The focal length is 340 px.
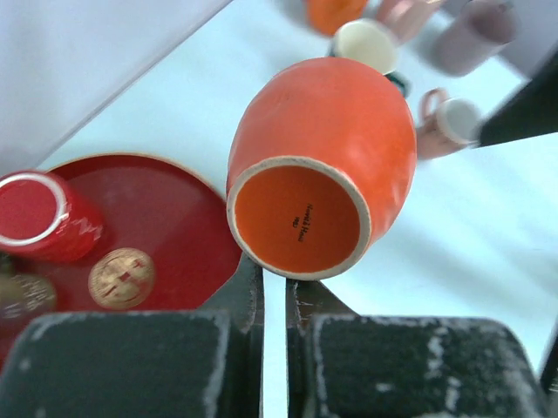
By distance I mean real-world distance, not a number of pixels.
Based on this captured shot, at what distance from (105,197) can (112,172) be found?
3.2 centimetres

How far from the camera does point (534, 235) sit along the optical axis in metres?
0.541

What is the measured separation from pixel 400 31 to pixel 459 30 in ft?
0.289

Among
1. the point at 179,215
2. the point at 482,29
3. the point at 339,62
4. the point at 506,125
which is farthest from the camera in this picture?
the point at 482,29

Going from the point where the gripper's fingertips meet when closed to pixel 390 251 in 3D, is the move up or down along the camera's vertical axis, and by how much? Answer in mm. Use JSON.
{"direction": "down", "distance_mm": 38}

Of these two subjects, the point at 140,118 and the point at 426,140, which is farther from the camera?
the point at 426,140

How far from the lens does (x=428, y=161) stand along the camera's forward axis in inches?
20.91

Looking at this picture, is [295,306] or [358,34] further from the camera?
[358,34]

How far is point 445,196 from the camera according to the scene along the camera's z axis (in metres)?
0.522

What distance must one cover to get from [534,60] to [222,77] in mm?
585

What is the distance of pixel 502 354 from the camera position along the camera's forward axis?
0.105 ft

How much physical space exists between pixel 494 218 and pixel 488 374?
0.594 meters

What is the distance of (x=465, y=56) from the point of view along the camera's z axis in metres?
0.541

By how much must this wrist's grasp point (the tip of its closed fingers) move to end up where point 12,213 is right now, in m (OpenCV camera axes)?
(-0.249, -0.016, 0.164)

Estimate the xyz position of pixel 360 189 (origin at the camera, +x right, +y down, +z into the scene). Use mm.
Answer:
(19, -5, 82)

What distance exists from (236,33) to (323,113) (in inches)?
19.58

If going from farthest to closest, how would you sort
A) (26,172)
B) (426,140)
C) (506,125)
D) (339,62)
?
(426,140) > (26,172) > (506,125) > (339,62)

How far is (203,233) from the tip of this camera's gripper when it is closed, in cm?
29.7

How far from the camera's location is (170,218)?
1.400 feet

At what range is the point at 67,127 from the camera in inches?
16.67

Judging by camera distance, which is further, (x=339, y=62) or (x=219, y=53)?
(x=219, y=53)

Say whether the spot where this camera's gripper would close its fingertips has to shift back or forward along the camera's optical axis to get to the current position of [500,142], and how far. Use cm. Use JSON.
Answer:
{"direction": "forward", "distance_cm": 6.9}

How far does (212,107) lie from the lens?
1.566 ft

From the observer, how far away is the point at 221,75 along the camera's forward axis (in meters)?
0.492

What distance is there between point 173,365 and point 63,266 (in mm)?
434

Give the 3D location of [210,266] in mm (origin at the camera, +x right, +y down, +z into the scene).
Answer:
(-88, 68, 422)

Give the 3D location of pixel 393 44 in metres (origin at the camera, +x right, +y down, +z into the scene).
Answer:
(0.143, -0.215, 0.434)
